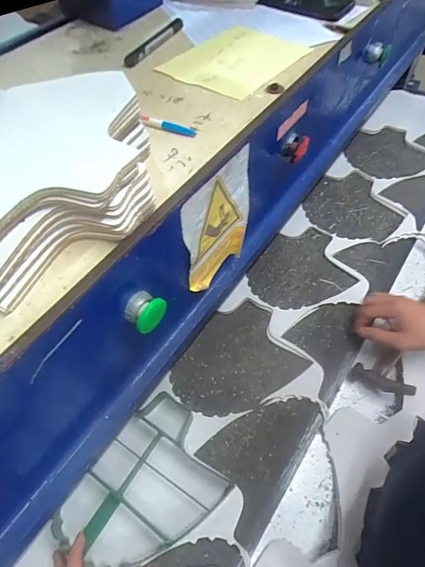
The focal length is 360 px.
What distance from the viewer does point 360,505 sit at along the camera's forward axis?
0.47m

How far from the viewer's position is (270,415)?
54.4 centimetres

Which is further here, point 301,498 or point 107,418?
point 301,498

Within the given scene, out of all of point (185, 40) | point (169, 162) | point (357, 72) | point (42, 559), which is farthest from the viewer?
point (357, 72)

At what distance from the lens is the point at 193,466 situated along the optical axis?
1.636ft

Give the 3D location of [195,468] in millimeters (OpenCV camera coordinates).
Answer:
(-24, 256, 498)

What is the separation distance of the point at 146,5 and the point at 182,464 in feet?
2.54

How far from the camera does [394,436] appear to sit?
20.99 inches

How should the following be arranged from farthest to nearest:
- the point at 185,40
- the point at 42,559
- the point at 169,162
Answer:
1. the point at 185,40
2. the point at 42,559
3. the point at 169,162

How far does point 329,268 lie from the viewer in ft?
2.25

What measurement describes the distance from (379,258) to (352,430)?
0.33 metres

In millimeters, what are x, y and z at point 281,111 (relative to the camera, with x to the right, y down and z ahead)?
(85, -213, 445)

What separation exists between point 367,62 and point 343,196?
25.5 cm

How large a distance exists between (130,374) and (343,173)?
2.217 feet

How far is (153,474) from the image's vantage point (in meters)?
0.49

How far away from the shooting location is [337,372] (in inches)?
22.65

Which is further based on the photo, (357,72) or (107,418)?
(357,72)

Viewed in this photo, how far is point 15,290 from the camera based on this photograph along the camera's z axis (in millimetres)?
282

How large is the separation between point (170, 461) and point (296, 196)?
1.562ft

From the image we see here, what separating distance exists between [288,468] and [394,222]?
1.726 ft

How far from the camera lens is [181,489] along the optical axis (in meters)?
0.48

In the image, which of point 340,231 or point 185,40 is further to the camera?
point 340,231

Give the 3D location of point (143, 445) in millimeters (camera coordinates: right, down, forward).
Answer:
(-99, 231, 514)
